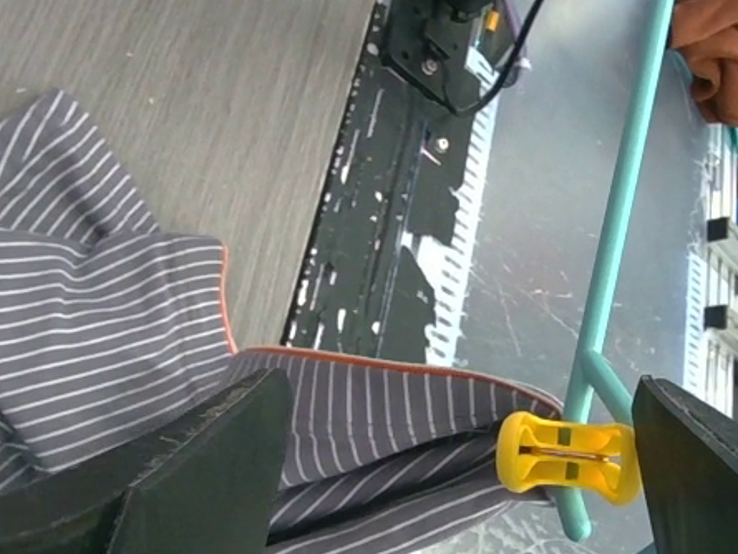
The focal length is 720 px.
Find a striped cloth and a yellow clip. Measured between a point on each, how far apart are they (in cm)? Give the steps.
Striped cloth: pixel (72, 296), depth: about 29.4 cm
Yellow clip: pixel (554, 453), depth: about 16.1 cm
Gap across the image: about 18.7 cm
Depth gap = 29.4 - 16.1 = 13.3 cm
Total distance = sqrt(gap across the image^2 + depth gap^2) = sqrt(18.7^2 + 13.3^2) = 22.9 cm
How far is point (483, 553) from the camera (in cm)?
48.5
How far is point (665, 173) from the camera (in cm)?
79.0
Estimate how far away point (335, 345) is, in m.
0.421
